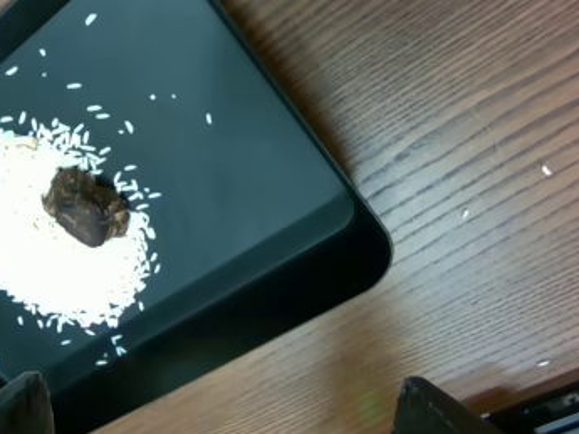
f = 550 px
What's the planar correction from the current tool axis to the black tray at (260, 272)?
2.1cm right, 8.6cm down
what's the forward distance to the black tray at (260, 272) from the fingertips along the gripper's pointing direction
18.5cm
